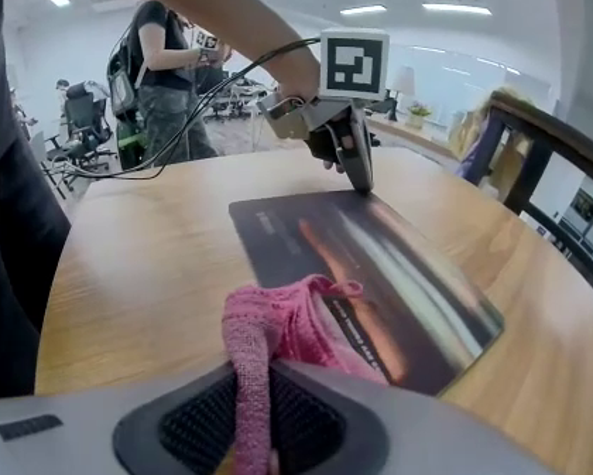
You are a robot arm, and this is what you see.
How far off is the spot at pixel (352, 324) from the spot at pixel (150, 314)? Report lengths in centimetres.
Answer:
Estimated: 14.1 cm.
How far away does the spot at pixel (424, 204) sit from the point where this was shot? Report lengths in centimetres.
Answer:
31.4 cm, roughly.
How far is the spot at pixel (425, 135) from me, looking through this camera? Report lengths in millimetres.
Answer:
I'd estimate 1051 mm.
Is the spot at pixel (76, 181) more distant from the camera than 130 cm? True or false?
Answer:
true
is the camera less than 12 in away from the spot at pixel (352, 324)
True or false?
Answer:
true
